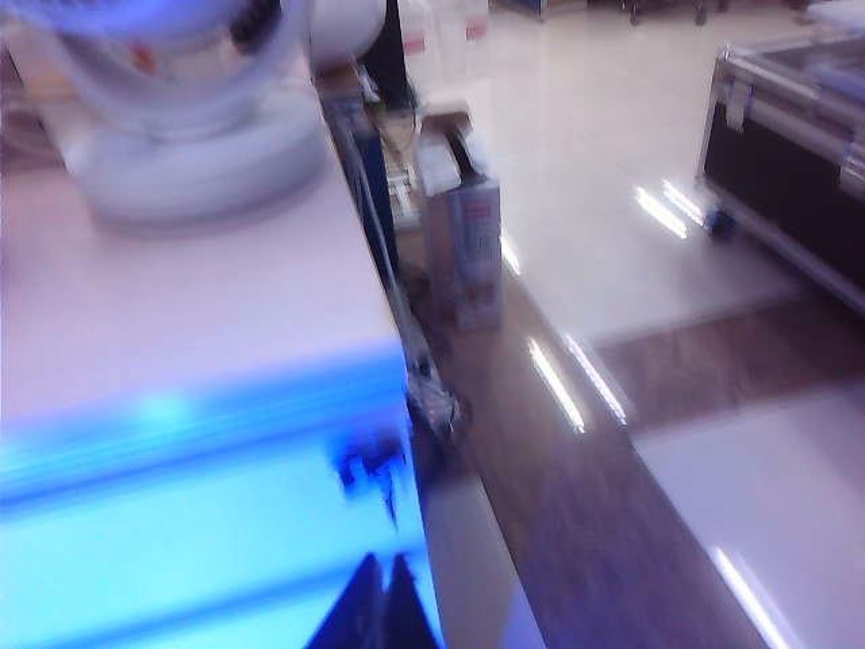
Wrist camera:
The physical width of the cardboard box comes out to 0.18 m.
Looking through the camera, the cardboard box is about 1.40 m away.
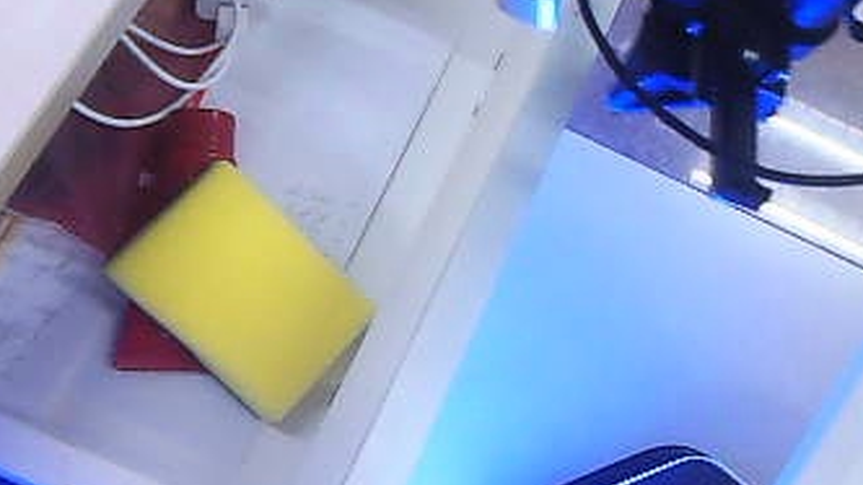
The physical width of the cleaning sponge comes out to 0.07 m.
Looking through the camera, the cleaning sponge is about 0.52 m away.
